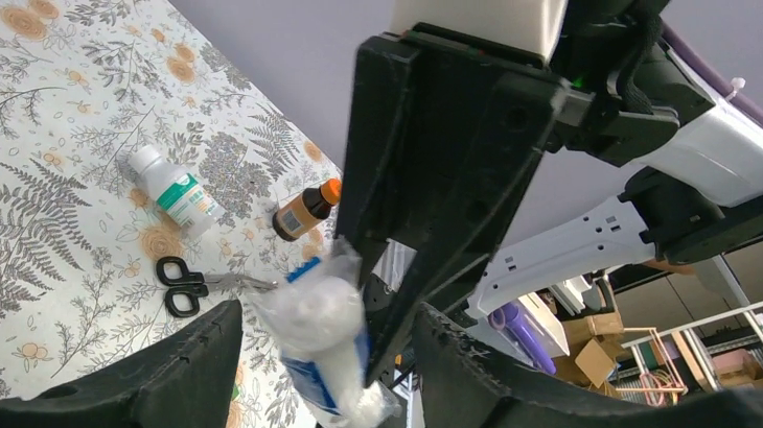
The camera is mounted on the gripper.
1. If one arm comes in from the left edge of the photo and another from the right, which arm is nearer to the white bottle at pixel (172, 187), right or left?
left
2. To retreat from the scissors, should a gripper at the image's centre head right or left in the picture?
right
